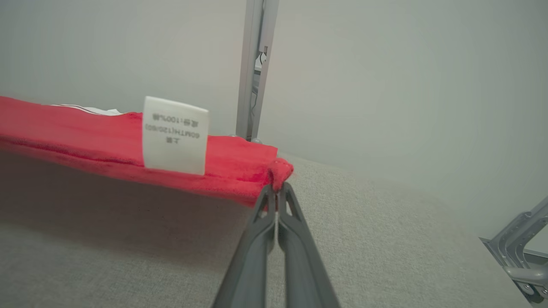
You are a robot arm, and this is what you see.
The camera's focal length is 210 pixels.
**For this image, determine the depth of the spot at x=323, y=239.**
22.2cm

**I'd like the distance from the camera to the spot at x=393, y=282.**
19.8cm

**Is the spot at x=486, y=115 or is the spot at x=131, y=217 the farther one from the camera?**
the spot at x=486, y=115

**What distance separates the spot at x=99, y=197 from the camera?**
20.4cm

